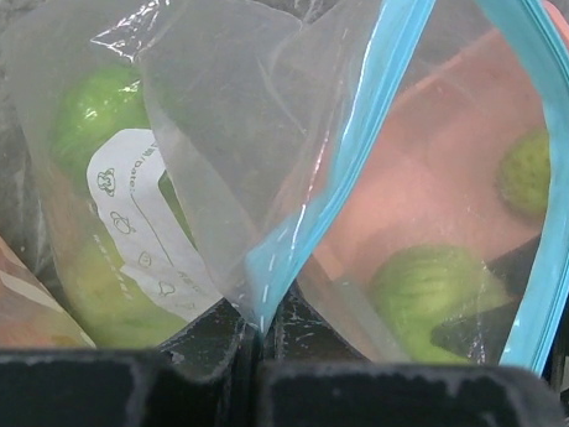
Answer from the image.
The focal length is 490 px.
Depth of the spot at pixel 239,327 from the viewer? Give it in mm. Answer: ~93 millimeters
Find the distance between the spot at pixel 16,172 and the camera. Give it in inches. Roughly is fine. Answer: ~13 inches
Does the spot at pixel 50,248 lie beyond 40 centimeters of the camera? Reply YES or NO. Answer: NO
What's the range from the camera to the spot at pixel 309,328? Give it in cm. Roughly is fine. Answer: ~9 centimeters
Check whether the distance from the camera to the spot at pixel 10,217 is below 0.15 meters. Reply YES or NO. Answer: NO
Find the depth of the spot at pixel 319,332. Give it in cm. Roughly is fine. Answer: ~9 centimeters
